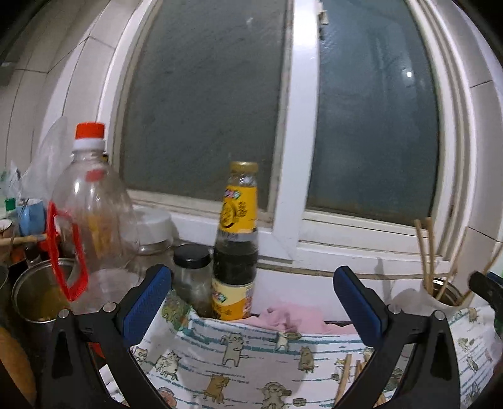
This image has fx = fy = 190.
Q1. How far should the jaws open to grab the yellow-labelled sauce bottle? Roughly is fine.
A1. 50 mm

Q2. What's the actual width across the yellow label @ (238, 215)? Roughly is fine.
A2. 40 mm

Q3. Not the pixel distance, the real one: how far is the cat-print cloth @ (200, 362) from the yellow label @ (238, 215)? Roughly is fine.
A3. 196 mm

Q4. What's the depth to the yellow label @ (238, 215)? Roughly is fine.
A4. 213 mm

